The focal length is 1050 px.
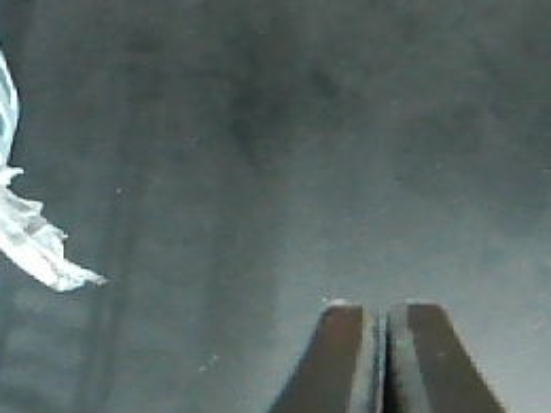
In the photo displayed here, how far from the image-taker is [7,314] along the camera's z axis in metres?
0.478

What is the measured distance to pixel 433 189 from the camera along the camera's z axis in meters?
0.495

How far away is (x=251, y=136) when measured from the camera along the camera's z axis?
1.674ft

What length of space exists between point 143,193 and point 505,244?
0.170 m

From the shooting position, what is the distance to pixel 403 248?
0.484 meters

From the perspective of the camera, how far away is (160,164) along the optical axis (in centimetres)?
50.6

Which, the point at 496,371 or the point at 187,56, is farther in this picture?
the point at 187,56

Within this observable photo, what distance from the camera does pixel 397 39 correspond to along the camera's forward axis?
531 millimetres

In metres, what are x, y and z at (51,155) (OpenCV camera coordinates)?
(-0.104, -0.025, 0.510)

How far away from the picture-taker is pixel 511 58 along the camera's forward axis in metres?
0.523

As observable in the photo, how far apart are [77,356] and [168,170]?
94mm

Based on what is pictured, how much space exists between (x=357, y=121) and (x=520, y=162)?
0.268ft

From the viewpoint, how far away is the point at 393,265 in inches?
18.92

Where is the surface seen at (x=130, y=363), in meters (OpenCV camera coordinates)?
(-0.061, 0.066, 0.468)

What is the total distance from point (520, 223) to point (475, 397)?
403 mm

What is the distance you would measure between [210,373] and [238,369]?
12 millimetres

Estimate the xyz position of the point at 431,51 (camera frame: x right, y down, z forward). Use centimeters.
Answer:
(7.9, -7.9, 52.6)

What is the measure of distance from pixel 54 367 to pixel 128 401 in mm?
35

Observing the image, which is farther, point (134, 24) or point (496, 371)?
point (134, 24)

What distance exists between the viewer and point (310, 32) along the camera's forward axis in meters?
0.534
